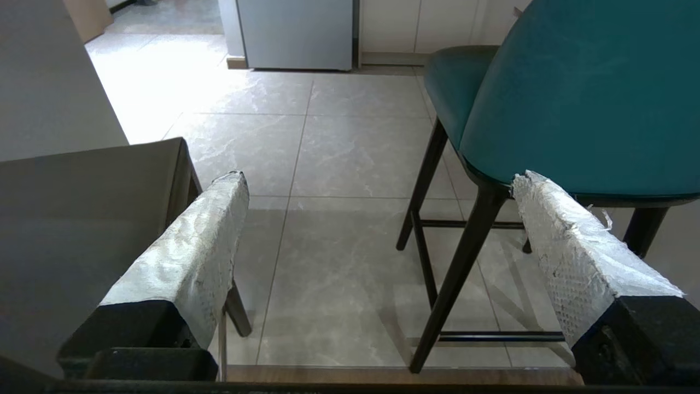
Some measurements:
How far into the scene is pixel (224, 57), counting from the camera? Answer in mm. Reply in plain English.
Pixel (224, 57) appears at a camera distance of 2239 millimetres.
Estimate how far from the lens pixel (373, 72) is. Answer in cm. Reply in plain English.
Pixel (373, 72) has a depth from the camera of 209.0 centimetres.
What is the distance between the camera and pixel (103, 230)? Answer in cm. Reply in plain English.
The camera is separated from pixel (103, 230) by 35.5 centimetres.
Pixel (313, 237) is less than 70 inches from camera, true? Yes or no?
Yes.
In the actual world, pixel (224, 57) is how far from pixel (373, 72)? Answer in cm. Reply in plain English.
The real-world distance between pixel (224, 57) and pixel (373, 72) is approximately 95.3 centimetres.
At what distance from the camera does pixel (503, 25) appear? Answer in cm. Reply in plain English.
The distance between the lens and pixel (503, 25) is 180.0 centimetres.
